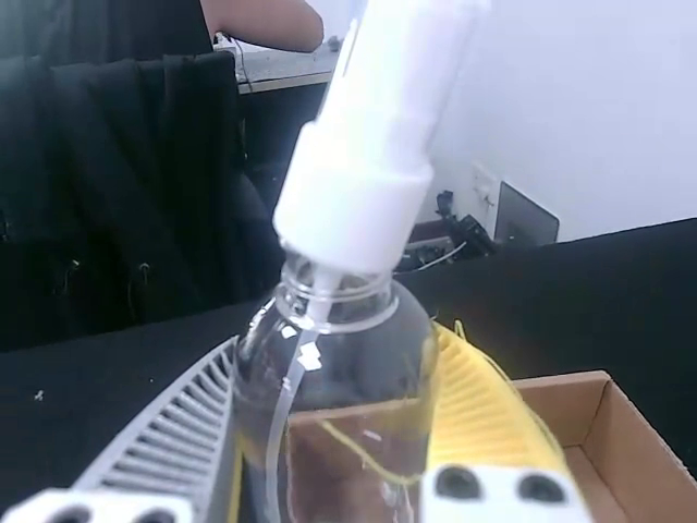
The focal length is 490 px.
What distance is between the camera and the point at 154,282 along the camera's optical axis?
613 millimetres

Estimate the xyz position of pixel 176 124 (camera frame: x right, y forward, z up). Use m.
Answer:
(-0.185, 0.576, 0.151)

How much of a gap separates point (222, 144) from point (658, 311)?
0.496 metres

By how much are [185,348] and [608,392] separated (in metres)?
0.297

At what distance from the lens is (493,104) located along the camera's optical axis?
142.2 cm

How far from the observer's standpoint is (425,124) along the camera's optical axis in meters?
0.080

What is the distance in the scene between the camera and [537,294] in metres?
0.425

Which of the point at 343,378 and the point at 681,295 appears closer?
the point at 343,378

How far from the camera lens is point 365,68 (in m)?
0.077

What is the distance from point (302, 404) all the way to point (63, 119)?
1.707ft

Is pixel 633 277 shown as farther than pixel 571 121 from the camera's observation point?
No

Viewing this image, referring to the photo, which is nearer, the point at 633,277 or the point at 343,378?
the point at 343,378

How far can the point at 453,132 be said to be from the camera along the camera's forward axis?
1.690 meters

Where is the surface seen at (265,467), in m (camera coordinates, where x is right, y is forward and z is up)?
(-0.014, 0.097, -0.041)

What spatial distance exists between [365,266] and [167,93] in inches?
21.15

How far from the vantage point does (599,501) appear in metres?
0.252

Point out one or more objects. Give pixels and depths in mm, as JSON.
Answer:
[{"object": "bright wall", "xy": [588, 98], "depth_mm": 1069}, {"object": "capped bottle", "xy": [337, 371], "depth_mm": 91}]

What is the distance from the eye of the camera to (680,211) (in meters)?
0.909
